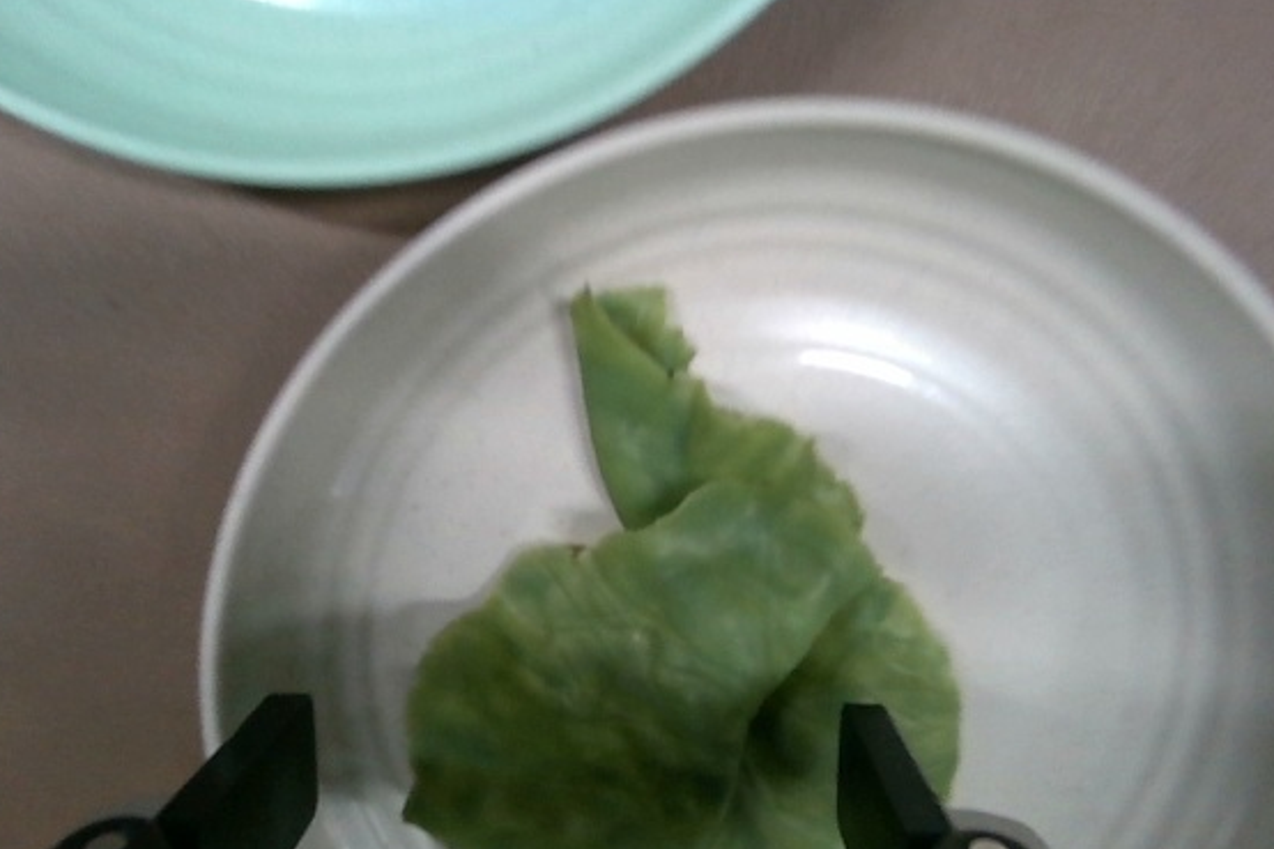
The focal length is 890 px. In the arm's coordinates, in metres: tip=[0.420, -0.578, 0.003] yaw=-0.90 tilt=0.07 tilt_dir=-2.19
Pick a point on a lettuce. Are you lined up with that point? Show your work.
Lettuce: pixel (686, 721)
Where the gripper would land: (579, 745)
Gap right in the picture ≈ 0.019 m
Gap up in the picture ≈ 0.011 m
Picture right, in the arm's axes = (cos(yaw), sin(yaw)) = (cos(-0.90), sin(-0.90)) = (0.622, -0.783)
Picture up, in the arm's axes = (-sin(yaw), cos(yaw)) = (0.783, 0.622)
Move = gap right × picture right + gap up × picture up = 0.019 × (0.622, -0.783) + 0.011 × (0.783, 0.622) = (0.020, -0.008) m
New position = tip + move = (0.420, -0.578) + (0.020, -0.008) = (0.440, -0.586) m
Length of the move = √(0.020² + (-0.008)²) = 0.022 m
Lined up (within 0.02 m)? 0.022 ≥ 0.02, so no
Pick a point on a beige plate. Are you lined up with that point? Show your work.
Beige plate: pixel (1088, 424)
Where the gripper would land: (579, 745)
Gap right in the picture ≈ 0.093 m
Gap up in the picture ≈ 0.058 m
Picture right, in the arm's axes = (cos(yaw), sin(yaw)) = (cos(-0.90), sin(-0.90)) = (0.622, -0.783)
Picture up, in the arm's axes = (-sin(yaw), cos(yaw)) = (0.783, 0.622)
Move = gap right × picture right + gap up × picture up = 0.093 × (0.622, -0.783) + 0.058 × (0.783, 0.622) = (0.103, -0.037) m
New position = tip + move = (0.420, -0.578) + (0.103, -0.037) = (0.523, -0.615) m
Length of the move = √(0.103² + (-0.037)²) = 0.109 m
Lined up (within 0.02 m)? 0.109 ≥ 0.02, so no
